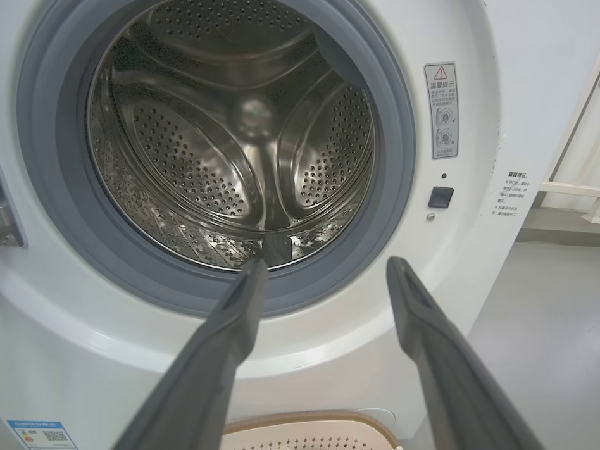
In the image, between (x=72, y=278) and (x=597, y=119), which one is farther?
(x=597, y=119)

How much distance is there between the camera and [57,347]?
1.087 ft

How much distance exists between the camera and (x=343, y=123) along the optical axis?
521 mm

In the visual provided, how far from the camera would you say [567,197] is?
4.640 ft

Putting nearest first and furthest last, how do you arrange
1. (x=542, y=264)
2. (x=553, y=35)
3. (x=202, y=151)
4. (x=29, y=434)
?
(x=553, y=35)
(x=29, y=434)
(x=202, y=151)
(x=542, y=264)

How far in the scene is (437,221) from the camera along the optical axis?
1.016ft

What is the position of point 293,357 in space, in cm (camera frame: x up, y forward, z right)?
(-16.3, 38.5, -0.7)

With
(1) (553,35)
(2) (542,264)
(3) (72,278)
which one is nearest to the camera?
(1) (553,35)

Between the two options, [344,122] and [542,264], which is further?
[542,264]

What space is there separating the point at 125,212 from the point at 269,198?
332mm

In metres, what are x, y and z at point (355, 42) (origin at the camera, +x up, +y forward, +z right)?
(0.135, 0.221, 0.041)

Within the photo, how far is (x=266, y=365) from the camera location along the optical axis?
0.39m

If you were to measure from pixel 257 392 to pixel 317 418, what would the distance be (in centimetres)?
9.6

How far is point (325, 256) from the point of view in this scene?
14.05 inches

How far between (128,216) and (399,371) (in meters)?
0.38

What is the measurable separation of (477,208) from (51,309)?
1.428 feet

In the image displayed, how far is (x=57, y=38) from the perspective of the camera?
0.690 feet

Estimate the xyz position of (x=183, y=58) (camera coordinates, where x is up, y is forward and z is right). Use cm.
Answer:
(26.0, 48.5, -18.2)

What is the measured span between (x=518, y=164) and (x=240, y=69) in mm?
431

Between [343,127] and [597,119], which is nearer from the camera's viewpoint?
[343,127]

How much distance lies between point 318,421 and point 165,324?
0.784 feet

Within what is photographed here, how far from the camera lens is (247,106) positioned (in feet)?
1.84

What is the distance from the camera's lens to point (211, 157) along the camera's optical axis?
0.61 meters
